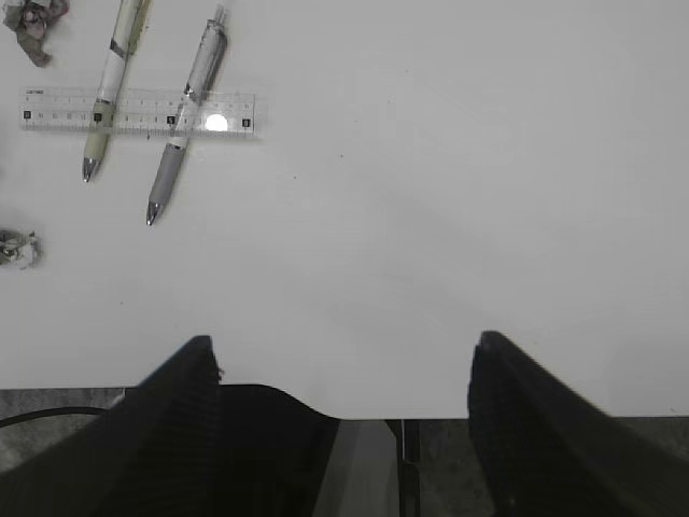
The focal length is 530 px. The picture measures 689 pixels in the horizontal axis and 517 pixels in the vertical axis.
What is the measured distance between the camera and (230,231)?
354 millimetres

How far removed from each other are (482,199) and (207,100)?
189 mm

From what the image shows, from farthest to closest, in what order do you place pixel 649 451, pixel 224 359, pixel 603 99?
pixel 224 359 → pixel 603 99 → pixel 649 451

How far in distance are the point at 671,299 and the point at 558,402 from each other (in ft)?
0.933

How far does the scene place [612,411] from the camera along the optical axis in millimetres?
328

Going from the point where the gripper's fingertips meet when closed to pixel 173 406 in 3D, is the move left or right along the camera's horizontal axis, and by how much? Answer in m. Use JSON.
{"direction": "left", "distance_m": 0.028}

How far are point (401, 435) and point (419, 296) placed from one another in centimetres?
72.6

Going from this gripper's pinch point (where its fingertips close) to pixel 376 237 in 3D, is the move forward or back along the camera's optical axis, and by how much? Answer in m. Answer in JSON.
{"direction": "forward", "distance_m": 0.221}

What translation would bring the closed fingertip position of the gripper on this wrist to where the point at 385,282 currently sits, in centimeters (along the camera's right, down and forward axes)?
(2.7, 0.4, 22.1)

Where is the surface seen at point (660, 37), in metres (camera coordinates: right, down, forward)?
(0.186, -0.119, 0.315)

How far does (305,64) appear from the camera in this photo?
1.128 ft

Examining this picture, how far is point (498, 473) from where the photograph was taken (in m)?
0.102

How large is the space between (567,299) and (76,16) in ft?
1.223

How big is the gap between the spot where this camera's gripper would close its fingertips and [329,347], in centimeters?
23.2

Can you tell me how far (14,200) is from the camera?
371 mm

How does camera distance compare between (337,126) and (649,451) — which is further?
(337,126)

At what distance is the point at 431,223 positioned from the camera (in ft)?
1.106

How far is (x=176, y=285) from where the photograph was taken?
0.360 m

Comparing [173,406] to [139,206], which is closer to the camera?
[173,406]

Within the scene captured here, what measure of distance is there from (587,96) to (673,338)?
0.510 feet

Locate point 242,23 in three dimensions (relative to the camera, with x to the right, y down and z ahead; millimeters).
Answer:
(-68, -141, 348)

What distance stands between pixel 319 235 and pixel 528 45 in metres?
0.175

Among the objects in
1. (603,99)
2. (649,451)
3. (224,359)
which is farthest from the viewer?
(224,359)

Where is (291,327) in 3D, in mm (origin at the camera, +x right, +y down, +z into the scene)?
(-37, 60, 351)

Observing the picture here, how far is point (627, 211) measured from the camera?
1.056 feet

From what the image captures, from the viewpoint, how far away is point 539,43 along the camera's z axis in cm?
32.5
